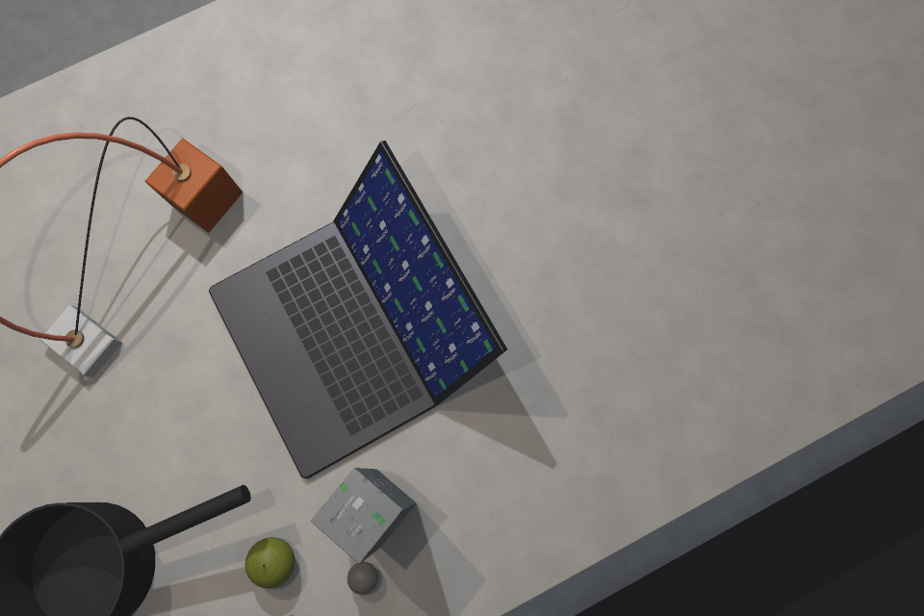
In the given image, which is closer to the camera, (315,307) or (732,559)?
(315,307)

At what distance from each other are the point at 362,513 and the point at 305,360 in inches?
11.41

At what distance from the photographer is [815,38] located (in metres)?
1.129

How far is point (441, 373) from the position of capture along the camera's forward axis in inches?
38.07

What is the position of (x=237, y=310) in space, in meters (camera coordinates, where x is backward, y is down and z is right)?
(-1.035, 0.003, -0.316)

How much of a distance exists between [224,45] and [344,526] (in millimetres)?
768

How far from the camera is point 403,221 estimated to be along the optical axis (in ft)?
3.052

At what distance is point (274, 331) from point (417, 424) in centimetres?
23.8

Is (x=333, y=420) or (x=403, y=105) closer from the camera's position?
(x=333, y=420)

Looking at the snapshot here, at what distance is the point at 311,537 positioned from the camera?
977 millimetres

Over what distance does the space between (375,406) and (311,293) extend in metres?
0.186

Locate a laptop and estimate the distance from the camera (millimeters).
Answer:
(357,322), 1028 millimeters

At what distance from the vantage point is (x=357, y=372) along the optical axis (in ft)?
3.320

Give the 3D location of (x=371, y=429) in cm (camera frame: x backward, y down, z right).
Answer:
(-99.6, 16.5, -12.3)

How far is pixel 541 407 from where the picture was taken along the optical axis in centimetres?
101.1

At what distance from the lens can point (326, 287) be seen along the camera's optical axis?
3.410ft

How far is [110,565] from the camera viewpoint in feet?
3.179
